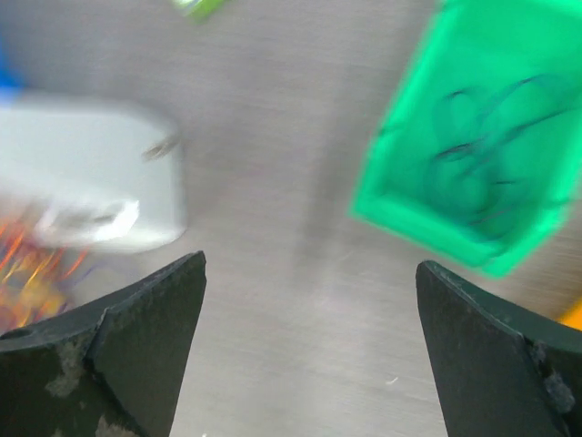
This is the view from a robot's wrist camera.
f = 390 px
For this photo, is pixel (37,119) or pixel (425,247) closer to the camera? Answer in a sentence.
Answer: Pixel (37,119) and pixel (425,247) differ in depth, and the closer of them is pixel (37,119).
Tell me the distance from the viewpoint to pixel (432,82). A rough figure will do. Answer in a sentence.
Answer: From where the picture was taken, pixel (432,82) is about 31 cm away.
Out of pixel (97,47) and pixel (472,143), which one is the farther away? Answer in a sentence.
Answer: Given pixel (97,47) and pixel (472,143), the farther one from the lens is pixel (97,47).
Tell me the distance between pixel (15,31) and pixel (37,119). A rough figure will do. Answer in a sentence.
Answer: Taking depth into account, pixel (15,31) and pixel (37,119) are 23 cm apart.
